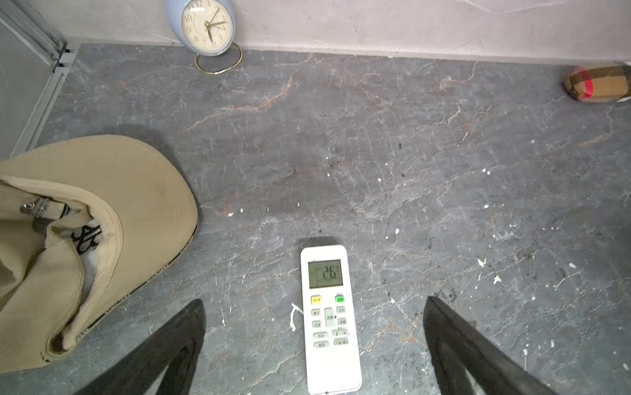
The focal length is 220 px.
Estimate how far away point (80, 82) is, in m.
0.335
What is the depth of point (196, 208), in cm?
27.4
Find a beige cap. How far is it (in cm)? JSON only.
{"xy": [85, 222], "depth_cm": 25.1}
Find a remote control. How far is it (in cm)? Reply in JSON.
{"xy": [329, 318], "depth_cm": 23.9}
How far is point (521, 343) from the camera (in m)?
0.255
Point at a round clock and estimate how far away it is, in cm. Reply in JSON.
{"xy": [208, 25], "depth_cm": 31.0}
